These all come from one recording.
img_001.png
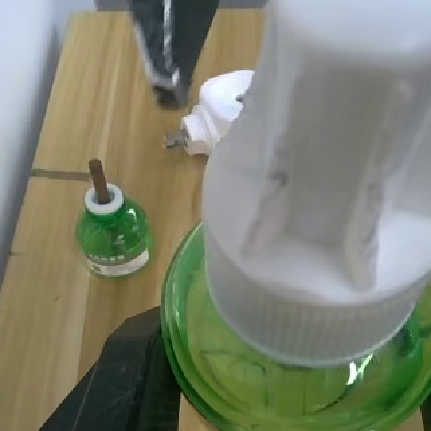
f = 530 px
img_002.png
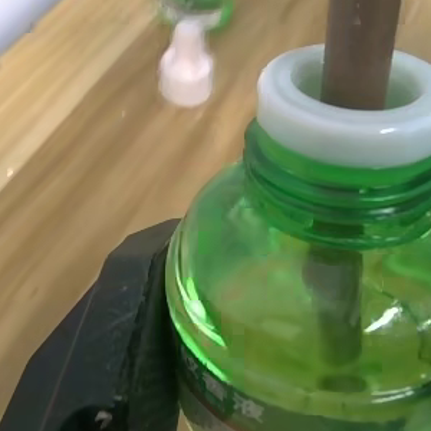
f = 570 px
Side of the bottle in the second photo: right.
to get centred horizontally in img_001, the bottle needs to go right.
